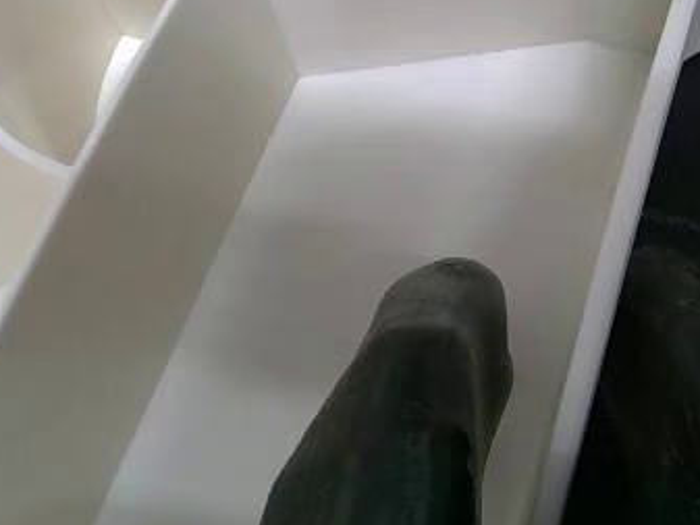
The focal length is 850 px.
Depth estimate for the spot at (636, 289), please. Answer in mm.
78 mm

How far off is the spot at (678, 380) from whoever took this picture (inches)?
2.6 in

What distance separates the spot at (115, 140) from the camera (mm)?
118 mm

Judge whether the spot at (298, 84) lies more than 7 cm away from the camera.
yes

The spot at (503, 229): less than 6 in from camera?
yes

